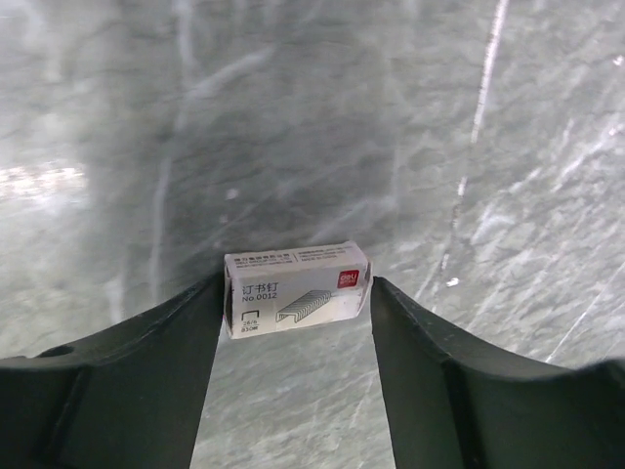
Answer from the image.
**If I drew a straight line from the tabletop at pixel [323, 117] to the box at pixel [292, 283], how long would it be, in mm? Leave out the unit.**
61

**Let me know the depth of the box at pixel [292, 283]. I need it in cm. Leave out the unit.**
14.3

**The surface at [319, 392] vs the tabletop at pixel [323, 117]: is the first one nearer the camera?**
No

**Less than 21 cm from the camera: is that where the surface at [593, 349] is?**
No

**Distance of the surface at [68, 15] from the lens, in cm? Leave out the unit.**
9.6

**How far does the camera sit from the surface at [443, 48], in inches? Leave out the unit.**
5.3

